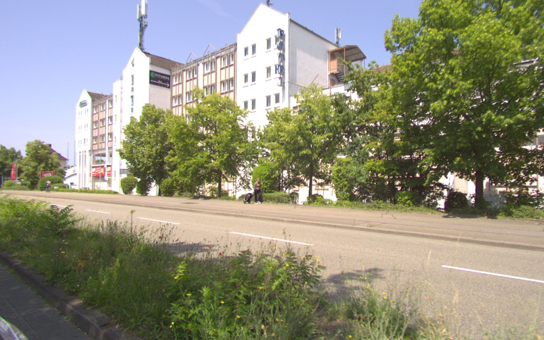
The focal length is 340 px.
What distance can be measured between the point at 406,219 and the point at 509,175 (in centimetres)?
402

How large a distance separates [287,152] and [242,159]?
22.5 feet

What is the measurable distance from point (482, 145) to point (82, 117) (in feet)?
243

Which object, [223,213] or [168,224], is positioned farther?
[223,213]

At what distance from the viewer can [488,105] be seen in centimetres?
1290

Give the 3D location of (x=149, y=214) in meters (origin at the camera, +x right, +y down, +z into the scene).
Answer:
(-6.00, 2.10, 16.70)

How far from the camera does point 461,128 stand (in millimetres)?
12891

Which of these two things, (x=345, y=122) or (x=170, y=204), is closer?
(x=345, y=122)

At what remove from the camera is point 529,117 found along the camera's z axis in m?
11.6

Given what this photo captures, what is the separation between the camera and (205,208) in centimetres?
1868

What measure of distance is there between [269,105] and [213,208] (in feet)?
60.3

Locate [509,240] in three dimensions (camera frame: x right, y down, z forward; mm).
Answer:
(6169, 1774, 8536)

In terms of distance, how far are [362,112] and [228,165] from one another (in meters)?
11.5

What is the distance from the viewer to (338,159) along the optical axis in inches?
708

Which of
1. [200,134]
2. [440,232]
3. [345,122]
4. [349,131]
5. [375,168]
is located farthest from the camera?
[200,134]

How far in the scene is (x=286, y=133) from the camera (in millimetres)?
18583

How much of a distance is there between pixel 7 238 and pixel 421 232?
1031cm

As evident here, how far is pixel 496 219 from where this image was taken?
40.8ft

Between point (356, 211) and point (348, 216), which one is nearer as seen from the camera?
point (348, 216)

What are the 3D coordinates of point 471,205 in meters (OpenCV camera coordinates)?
(8.80, 1.54, 14.55)

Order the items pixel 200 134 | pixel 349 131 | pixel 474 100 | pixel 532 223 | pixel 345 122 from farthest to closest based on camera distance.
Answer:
pixel 200 134 > pixel 349 131 > pixel 345 122 > pixel 474 100 > pixel 532 223

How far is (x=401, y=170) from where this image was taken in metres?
16.3

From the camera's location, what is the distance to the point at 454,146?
12.5 m
